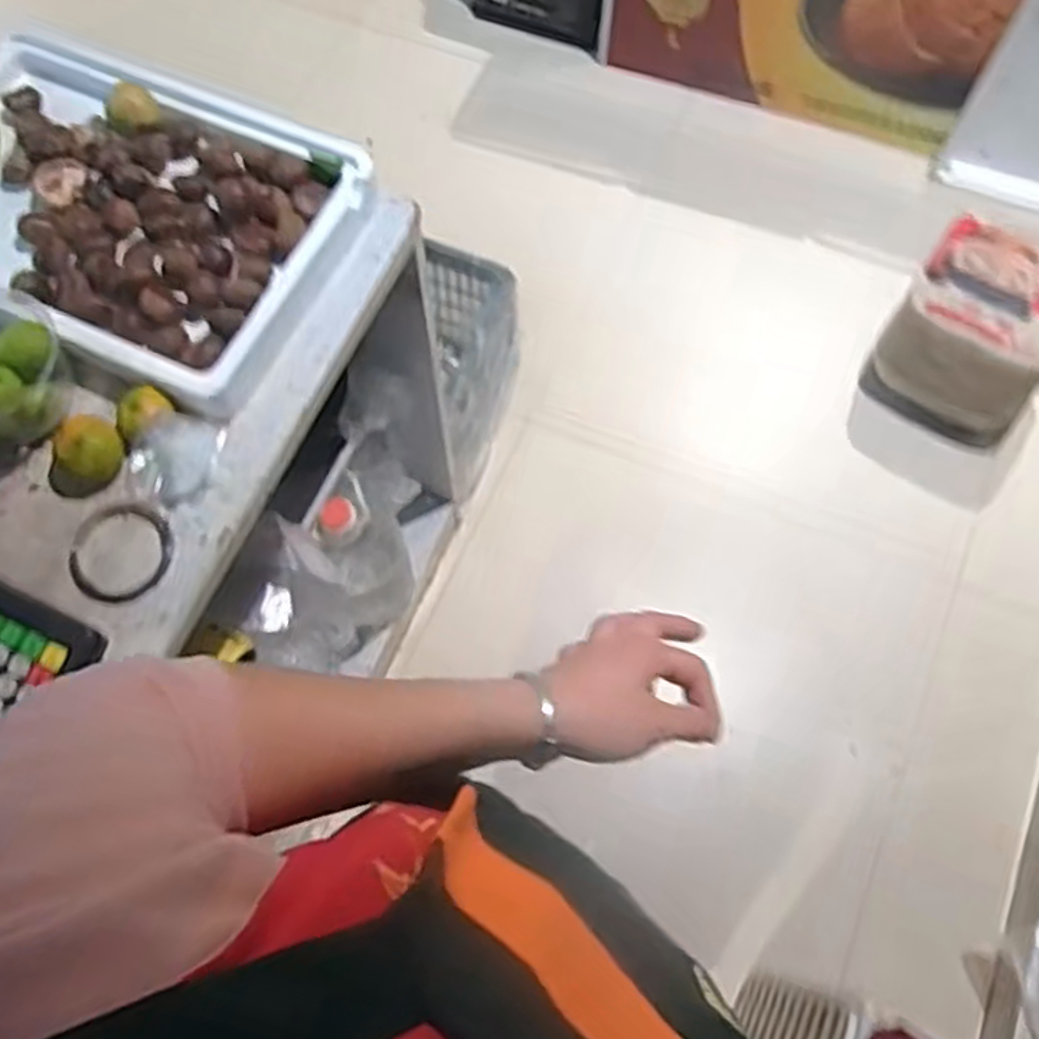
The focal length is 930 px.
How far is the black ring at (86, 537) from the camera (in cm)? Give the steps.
Endpoints: (68, 553), (174, 553)
True span ≈ 9.1 cm
Apparent span = 174 - 68 = 106 px
Depth = focal length × true span / apparent span = 930 × 9.1 / 106 = 79.8 cm
